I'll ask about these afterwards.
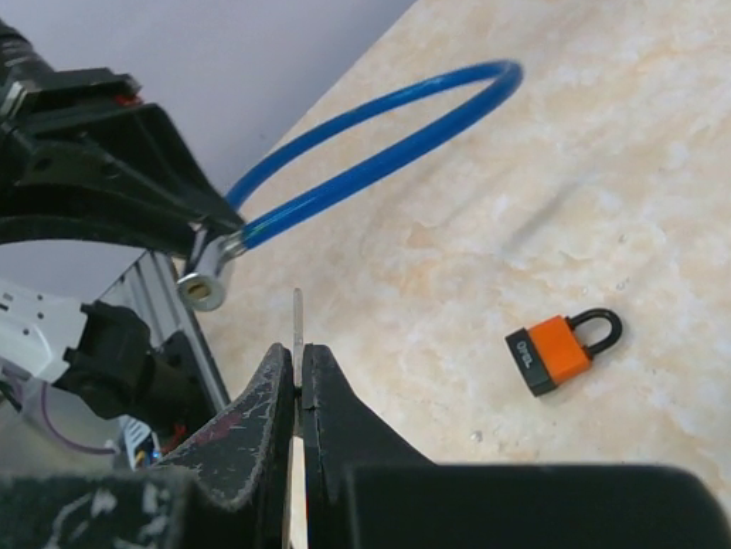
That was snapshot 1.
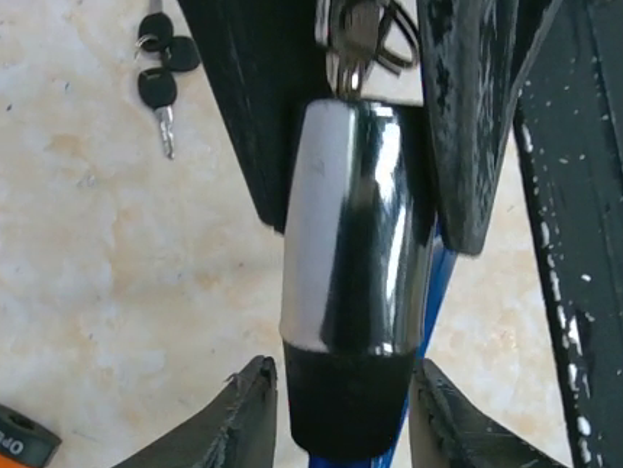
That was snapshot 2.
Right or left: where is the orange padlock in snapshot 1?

right

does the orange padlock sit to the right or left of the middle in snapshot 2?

left

